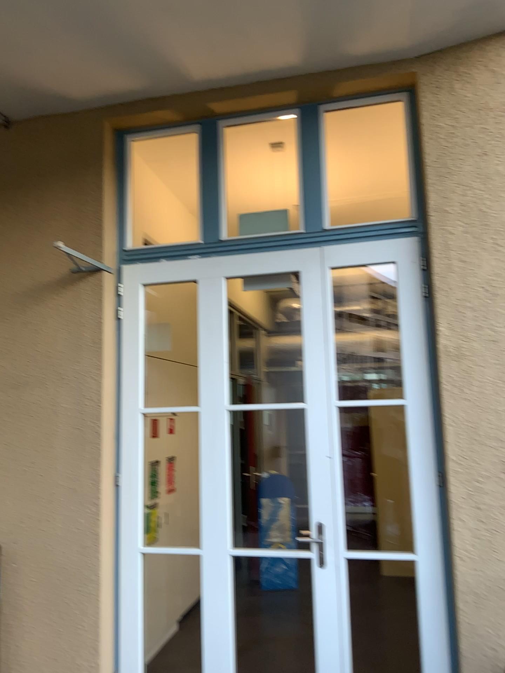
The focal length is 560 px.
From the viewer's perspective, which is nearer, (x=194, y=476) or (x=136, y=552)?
(x=136, y=552)

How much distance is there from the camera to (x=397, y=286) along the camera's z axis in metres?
3.07

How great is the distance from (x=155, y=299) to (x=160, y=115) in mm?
1333

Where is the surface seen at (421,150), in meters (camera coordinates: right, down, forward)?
(0.90, -0.96, 2.99)

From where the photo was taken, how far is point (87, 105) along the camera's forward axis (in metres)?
3.41

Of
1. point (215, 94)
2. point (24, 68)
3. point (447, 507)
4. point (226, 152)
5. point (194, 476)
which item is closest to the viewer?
point (447, 507)

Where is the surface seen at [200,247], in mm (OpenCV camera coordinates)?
(-312, -497, 3389)

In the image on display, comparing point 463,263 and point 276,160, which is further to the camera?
point 276,160

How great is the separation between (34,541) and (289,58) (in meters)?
3.04

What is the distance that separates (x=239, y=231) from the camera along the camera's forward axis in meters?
3.40

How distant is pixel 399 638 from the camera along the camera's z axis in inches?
158

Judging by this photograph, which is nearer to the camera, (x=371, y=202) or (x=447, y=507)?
(x=447, y=507)

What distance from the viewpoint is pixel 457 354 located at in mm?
2805

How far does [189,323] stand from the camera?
4055mm

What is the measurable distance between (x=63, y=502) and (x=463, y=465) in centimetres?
218

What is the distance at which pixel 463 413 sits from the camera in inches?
108

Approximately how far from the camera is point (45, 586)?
124 inches

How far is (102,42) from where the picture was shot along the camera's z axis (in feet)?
9.07

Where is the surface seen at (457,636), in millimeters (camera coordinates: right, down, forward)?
(1013, 1509, 2750)

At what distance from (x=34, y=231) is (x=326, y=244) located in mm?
1808

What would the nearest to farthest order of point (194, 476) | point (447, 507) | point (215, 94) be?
1. point (447, 507)
2. point (215, 94)
3. point (194, 476)

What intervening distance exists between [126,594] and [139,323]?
5.07 ft

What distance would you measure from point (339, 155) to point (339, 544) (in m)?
2.66
